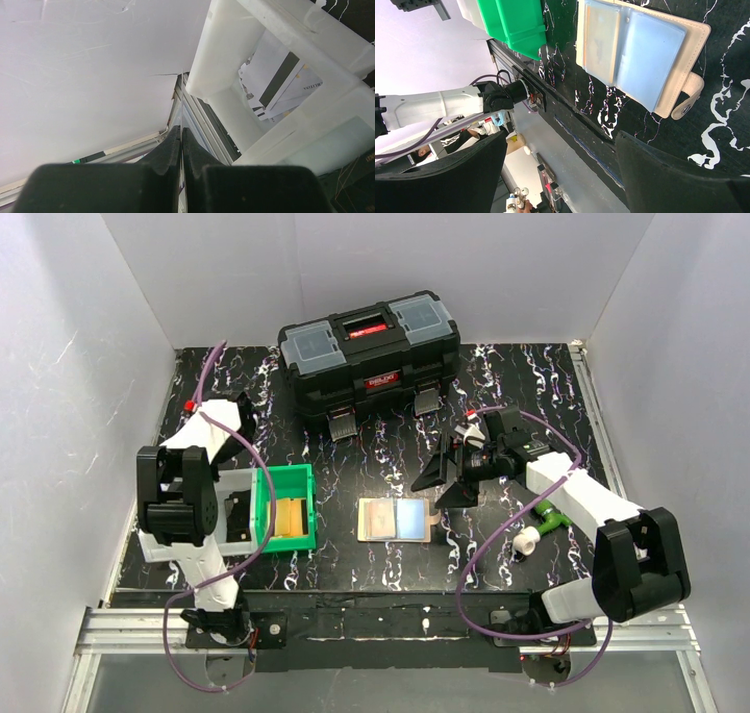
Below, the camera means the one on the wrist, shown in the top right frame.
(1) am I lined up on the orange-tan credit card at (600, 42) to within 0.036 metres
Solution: No
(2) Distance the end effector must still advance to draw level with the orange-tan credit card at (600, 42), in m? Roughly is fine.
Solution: Around 0.14 metres
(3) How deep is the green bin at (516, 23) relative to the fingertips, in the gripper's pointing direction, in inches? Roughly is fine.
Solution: Around 9 inches
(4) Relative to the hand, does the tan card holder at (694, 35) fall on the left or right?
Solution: Right
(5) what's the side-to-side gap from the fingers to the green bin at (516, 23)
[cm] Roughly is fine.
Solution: 7 centimetres left
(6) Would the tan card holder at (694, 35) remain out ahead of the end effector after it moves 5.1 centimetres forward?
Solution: Yes
